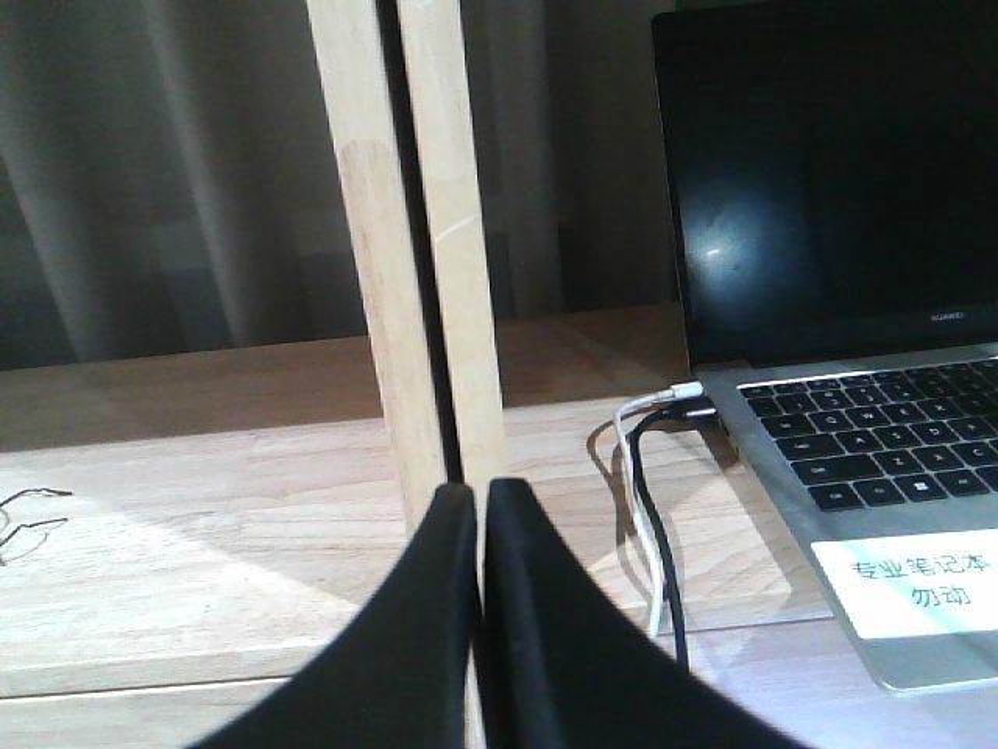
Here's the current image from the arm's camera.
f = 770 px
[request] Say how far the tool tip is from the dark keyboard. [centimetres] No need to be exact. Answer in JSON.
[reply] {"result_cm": 33}
